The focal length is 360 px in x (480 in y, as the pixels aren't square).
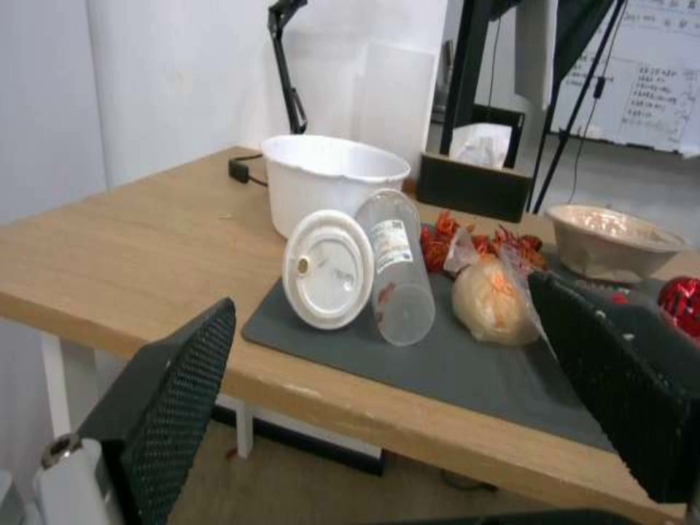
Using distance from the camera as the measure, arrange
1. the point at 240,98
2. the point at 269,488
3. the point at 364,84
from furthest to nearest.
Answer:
the point at 269,488
the point at 240,98
the point at 364,84

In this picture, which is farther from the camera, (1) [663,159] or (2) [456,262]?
(1) [663,159]

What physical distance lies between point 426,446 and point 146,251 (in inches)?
13.80

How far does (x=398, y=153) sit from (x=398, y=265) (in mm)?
514

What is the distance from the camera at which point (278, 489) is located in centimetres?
104.3

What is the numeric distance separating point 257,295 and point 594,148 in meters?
2.95

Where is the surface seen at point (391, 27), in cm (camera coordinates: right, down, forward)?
(8.9, -39.3, 76.2)

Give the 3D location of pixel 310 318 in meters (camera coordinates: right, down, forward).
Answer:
(-0.036, 0.034, 0.327)

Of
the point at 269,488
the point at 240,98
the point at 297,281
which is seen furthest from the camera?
the point at 269,488

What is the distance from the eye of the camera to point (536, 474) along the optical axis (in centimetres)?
24.6

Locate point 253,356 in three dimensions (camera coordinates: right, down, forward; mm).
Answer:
(-81, 55, 298)

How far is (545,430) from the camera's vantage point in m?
0.28

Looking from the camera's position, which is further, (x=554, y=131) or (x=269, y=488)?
(x=554, y=131)

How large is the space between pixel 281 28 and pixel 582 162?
2645 mm

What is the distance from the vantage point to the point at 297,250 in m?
0.32

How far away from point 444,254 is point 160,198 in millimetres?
438

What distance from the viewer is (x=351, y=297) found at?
12.81 inches

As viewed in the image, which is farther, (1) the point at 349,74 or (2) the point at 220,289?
(1) the point at 349,74

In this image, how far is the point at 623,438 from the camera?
0.08 meters

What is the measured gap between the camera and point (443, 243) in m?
0.48

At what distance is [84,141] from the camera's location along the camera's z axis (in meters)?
0.91

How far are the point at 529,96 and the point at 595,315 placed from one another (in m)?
1.46

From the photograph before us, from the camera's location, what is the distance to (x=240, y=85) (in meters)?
0.86
